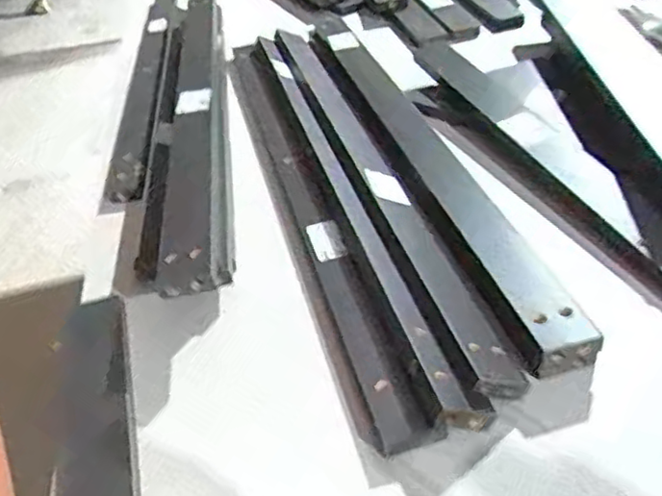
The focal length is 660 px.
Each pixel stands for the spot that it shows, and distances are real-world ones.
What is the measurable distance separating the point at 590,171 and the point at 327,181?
0.947ft

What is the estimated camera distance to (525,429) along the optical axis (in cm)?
49.3

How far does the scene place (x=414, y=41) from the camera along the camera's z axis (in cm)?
109.1

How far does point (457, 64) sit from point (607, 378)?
55.2cm

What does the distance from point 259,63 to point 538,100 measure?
0.44 meters

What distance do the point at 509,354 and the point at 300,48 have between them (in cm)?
73.9

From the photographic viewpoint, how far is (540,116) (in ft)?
2.65

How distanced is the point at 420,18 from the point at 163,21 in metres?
0.49

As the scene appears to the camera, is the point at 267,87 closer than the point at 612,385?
No

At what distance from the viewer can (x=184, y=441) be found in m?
0.53

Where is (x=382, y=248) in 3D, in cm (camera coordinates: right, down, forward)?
(4.9, 0.0, 62.8)

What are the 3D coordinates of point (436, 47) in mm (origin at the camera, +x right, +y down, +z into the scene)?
(159, -303, 1006)

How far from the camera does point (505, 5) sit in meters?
1.22

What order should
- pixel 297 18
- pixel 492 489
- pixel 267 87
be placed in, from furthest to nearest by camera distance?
pixel 297 18
pixel 267 87
pixel 492 489

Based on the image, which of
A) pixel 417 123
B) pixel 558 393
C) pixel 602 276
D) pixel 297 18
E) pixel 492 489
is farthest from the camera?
pixel 297 18

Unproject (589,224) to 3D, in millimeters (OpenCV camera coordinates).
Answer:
(260, -24, 670)

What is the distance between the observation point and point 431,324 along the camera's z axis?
54.0 cm

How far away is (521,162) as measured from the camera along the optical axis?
76.5 centimetres

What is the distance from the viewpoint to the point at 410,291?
0.58m

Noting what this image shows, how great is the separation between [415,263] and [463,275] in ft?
0.15

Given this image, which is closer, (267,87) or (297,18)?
(267,87)

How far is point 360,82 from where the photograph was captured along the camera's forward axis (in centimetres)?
97.1
